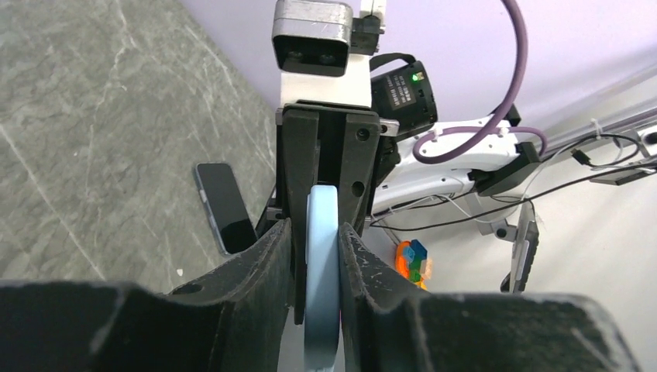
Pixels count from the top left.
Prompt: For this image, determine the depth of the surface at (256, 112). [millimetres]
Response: ~691 mm

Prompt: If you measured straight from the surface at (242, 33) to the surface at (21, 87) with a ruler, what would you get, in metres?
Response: ~0.412 m

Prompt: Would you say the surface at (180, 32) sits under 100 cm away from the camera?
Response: yes

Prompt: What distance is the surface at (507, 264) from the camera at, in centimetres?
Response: ~121.9 cm

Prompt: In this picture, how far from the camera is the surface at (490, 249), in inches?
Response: ~46.3 in

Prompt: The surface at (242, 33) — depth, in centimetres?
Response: ~67.7 cm

